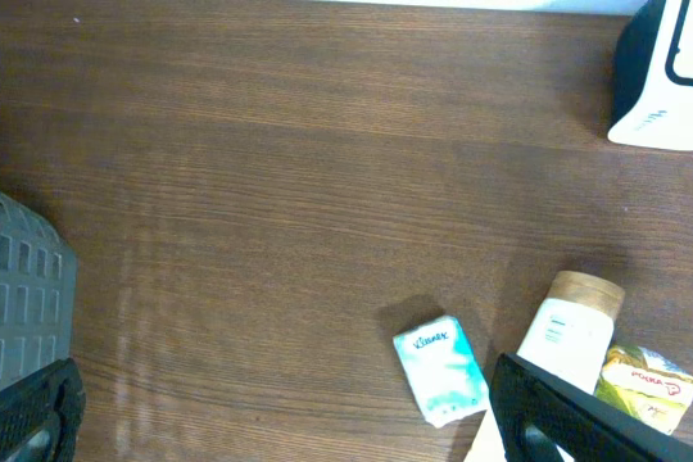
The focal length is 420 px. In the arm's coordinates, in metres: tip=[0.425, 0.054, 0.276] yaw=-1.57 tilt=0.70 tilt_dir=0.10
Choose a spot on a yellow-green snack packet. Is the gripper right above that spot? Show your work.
Yellow-green snack packet: pixel (646, 386)
Going straight down, the gripper lands at: (315, 346)
Gap right in the picture ≈ 0.249 m
Gap up in the picture ≈ -0.027 m
Picture right, in the arm's axes = (cos(yaw), sin(yaw)) = (cos(-1.57), sin(-1.57)) = (0.001, -1.000)
Picture up, in the arm's axes = (-sin(yaw), cos(yaw)) = (1.000, 0.001)
Move = gap right × picture right + gap up × picture up = 0.249 × (0.001, -1.000) + (-0.027) × (1.000, 0.001) = (-0.027, -0.249) m
Target = tip + move = (0.425, 0.054) + (-0.027, -0.249) = (0.398, -0.195) m
Distance to move = √((-0.027)² + (-0.249)²) = 0.250 m
Lined up (within 0.02 m)? 0.250 ≥ 0.02, so no
